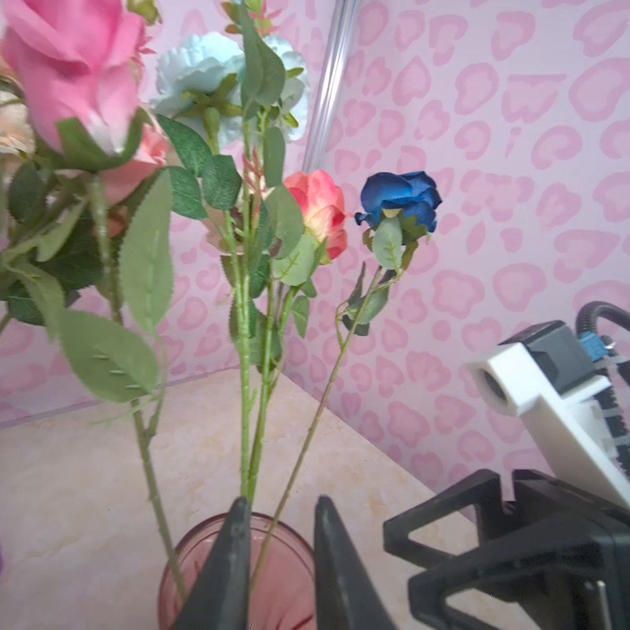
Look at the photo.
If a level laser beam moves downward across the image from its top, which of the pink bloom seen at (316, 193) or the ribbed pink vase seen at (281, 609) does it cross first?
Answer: the pink bloom
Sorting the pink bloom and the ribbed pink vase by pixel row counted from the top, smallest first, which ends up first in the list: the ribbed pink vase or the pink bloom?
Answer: the pink bloom
